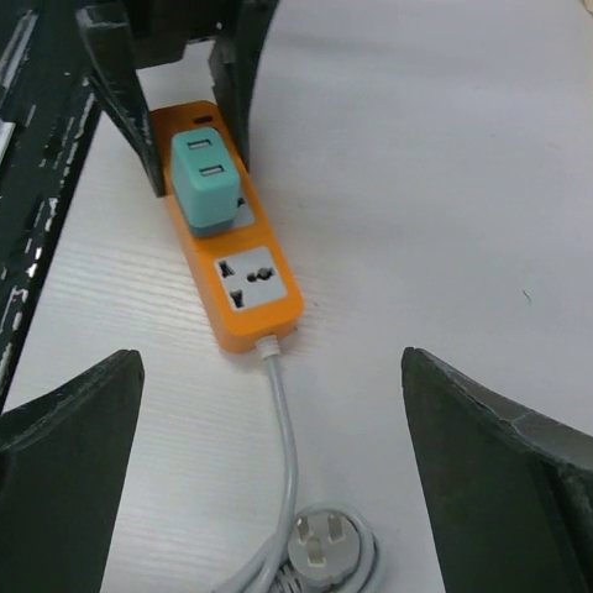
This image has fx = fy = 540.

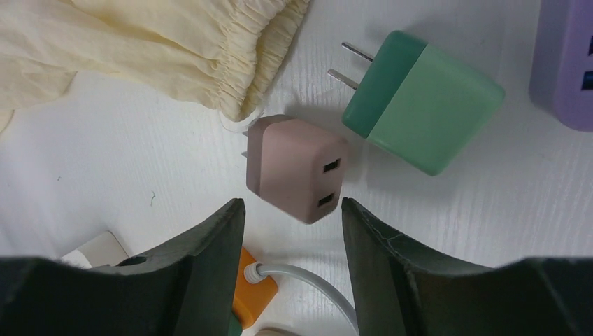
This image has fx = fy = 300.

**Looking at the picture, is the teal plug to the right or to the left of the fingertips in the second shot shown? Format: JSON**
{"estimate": "right"}

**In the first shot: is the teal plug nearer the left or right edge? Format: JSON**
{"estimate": "left"}

